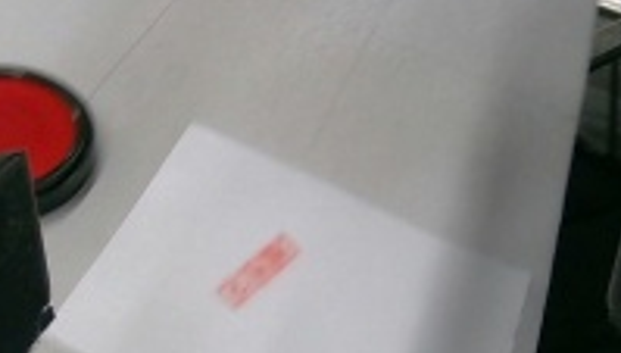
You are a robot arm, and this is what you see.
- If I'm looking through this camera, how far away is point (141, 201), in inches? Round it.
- 10 inches.
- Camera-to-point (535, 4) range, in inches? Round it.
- 15 inches.
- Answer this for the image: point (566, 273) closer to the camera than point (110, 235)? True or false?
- False.
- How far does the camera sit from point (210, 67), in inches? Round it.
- 12 inches.
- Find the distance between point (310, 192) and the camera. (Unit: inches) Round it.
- 11 inches.
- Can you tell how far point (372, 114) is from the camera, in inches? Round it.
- 12 inches.
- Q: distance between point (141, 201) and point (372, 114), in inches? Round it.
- 4 inches.
